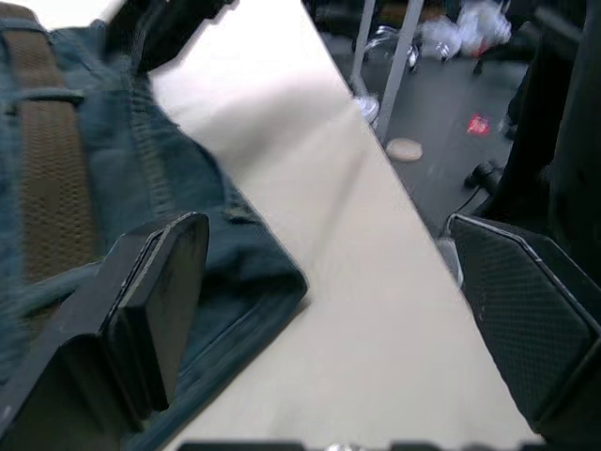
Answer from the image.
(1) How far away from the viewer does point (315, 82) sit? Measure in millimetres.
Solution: Approx. 396 millimetres
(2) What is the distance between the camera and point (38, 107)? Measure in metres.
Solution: Approx. 0.280 metres
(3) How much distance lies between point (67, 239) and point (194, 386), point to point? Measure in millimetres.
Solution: Approx. 107 millimetres
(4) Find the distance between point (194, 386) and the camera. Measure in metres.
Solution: Approx. 0.167 metres
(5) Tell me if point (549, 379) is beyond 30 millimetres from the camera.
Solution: Yes
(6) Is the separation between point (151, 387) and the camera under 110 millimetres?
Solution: Yes
